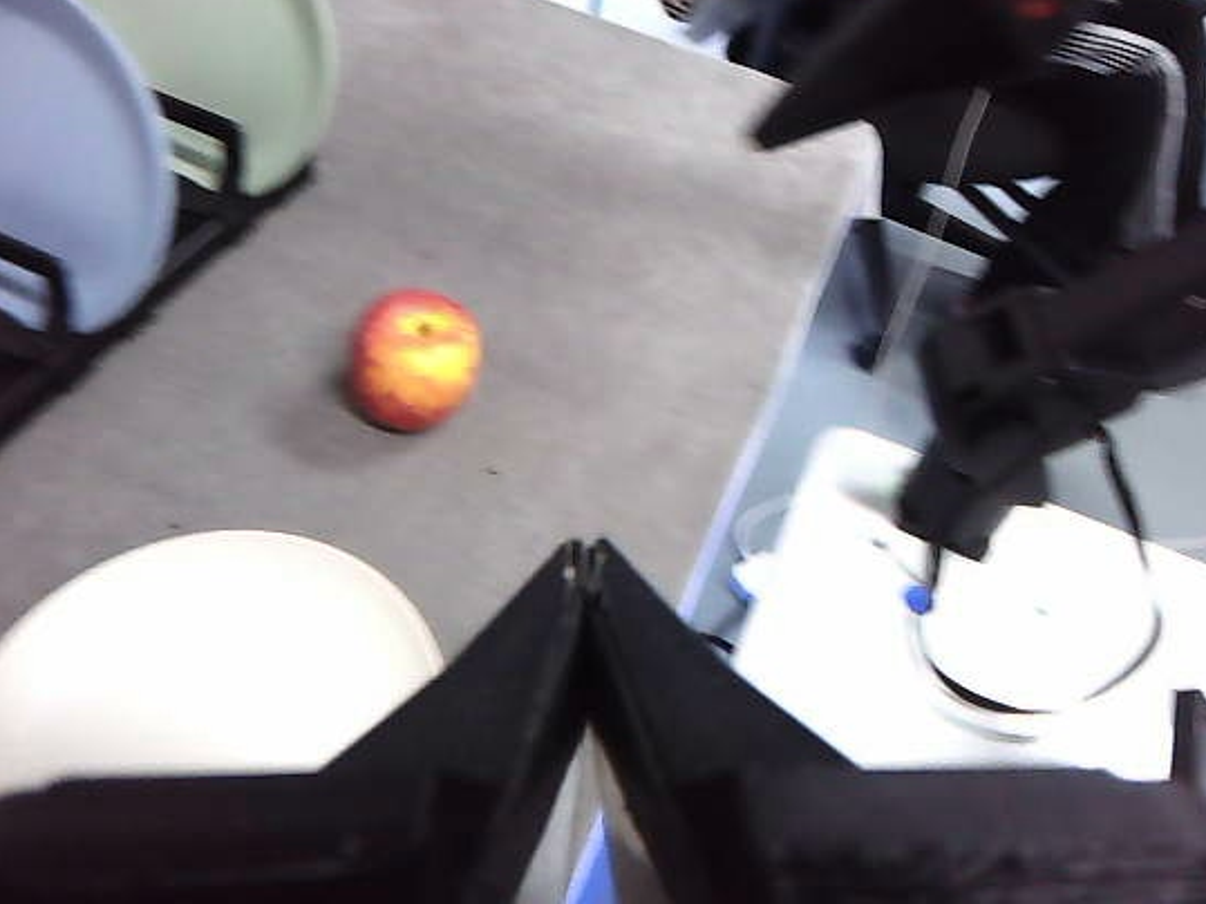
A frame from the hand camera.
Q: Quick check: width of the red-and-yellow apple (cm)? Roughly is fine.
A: around 7cm
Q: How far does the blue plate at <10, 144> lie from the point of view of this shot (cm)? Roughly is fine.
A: around 57cm
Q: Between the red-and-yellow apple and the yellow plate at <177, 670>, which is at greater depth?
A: the red-and-yellow apple
